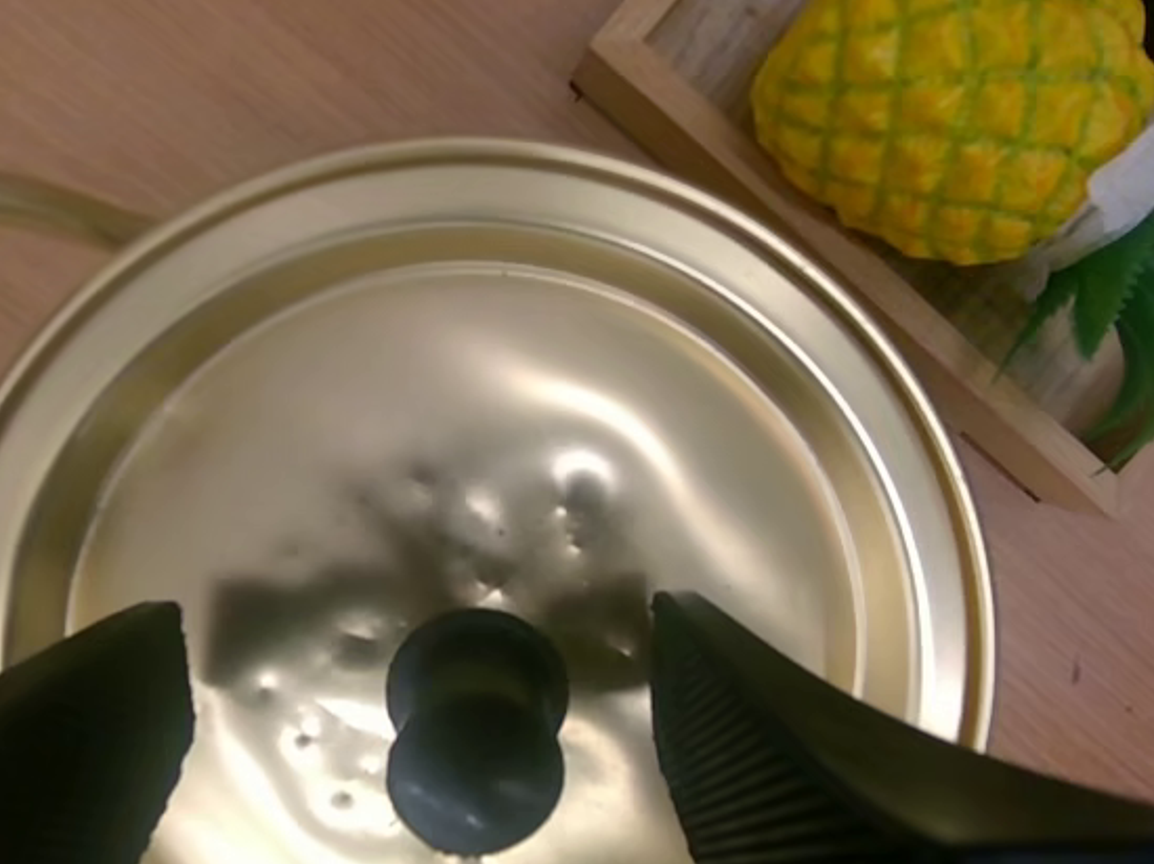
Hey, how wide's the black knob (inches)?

0.8 inches

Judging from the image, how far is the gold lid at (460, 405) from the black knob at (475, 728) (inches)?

2.0 inches

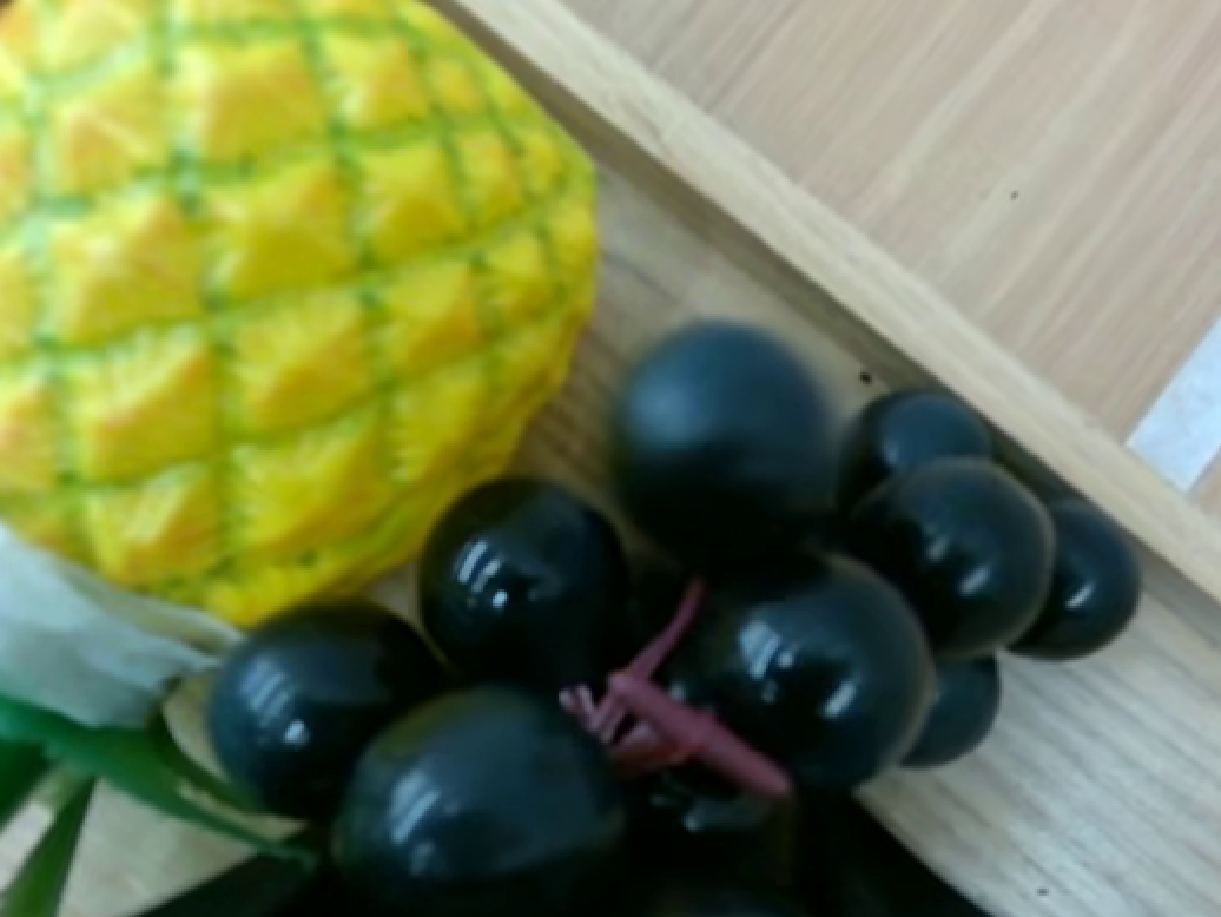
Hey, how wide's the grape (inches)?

0.9 inches

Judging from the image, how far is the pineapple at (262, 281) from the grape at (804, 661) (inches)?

2.2 inches

